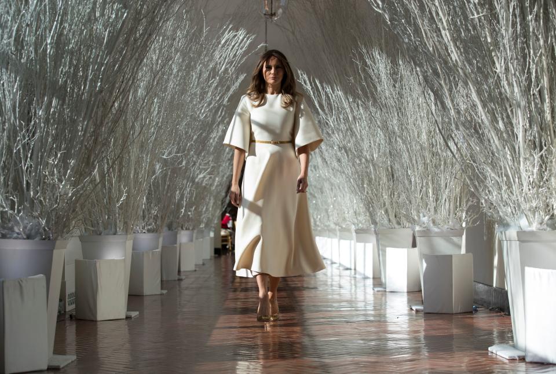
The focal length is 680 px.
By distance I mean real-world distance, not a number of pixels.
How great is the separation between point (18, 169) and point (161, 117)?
2608 millimetres

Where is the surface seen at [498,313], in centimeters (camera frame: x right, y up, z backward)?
(138, -79, -423)

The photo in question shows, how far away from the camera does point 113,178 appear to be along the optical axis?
465 cm

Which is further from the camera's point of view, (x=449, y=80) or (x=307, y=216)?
(x=307, y=216)

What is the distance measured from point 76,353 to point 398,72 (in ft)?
10.2

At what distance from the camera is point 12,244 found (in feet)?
8.97

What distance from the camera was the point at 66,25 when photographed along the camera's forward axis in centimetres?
280

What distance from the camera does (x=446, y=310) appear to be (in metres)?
4.26

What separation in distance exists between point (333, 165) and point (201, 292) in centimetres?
274

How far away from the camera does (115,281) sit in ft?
13.7

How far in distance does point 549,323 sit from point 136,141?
317 centimetres

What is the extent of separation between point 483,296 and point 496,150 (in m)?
2.33

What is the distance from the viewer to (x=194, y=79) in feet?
20.2

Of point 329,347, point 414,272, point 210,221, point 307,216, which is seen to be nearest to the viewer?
point 329,347

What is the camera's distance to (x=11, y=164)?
272cm

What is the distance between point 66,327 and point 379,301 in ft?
7.35

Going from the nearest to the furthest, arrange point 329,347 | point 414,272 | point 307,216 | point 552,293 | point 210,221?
point 552,293, point 329,347, point 307,216, point 414,272, point 210,221

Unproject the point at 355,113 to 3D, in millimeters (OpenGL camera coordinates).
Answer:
(668, 633, -5836)

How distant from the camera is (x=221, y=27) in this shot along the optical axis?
729 centimetres

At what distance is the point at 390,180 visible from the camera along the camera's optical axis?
5.90m

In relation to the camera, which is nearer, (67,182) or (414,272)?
(67,182)

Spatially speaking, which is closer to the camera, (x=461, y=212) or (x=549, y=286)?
(x=549, y=286)

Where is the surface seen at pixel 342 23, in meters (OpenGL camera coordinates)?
(0.54, 1.36, -5.61)
